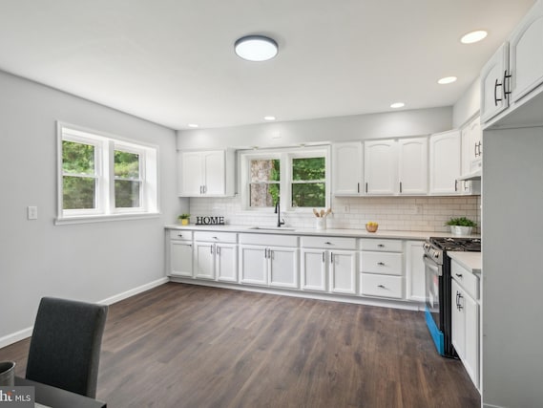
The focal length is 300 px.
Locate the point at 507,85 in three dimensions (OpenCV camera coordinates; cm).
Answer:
(123, -62, 155)

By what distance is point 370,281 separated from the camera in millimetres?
3758

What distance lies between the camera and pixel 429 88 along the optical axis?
3.18m

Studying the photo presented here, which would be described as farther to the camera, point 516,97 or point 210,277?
point 210,277

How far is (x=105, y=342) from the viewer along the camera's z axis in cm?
283

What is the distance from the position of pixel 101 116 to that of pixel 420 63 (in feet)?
11.8

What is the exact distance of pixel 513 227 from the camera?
1.72m

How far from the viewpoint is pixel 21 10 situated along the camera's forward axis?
188cm

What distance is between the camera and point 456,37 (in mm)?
2192

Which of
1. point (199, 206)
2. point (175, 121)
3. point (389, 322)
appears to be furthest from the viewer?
point (199, 206)

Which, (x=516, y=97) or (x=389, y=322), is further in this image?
(x=389, y=322)

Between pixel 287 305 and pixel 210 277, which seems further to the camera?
pixel 210 277

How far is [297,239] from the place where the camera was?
13.4ft

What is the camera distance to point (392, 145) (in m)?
3.97

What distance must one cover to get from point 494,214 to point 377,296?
227 centimetres

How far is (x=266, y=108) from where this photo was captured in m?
3.89

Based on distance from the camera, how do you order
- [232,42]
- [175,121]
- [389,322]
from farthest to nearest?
1. [175,121]
2. [389,322]
3. [232,42]

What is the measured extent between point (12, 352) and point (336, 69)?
3.83 meters

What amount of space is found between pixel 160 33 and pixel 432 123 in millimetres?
3307

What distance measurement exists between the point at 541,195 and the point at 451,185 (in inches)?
77.4

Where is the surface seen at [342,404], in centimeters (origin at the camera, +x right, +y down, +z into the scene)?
(46, 131, 195)

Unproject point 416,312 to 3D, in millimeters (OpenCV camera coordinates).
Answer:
(1751, 1313, 3605)

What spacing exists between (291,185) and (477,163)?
2618mm
